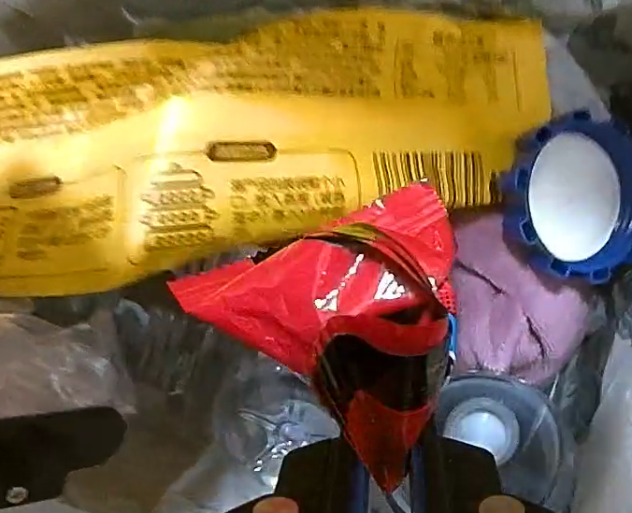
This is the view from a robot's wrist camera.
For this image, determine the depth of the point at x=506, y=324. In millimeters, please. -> About 164 mm from the camera.
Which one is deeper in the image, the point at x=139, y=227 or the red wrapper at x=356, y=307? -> The point at x=139, y=227.
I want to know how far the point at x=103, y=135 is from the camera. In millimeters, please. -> It's roughly 156 mm from the lens.
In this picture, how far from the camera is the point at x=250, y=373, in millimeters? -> The camera is 196 mm from the point at x=250, y=373.
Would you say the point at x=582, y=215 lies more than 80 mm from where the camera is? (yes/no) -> Yes.
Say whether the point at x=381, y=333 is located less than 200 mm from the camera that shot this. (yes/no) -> Yes.
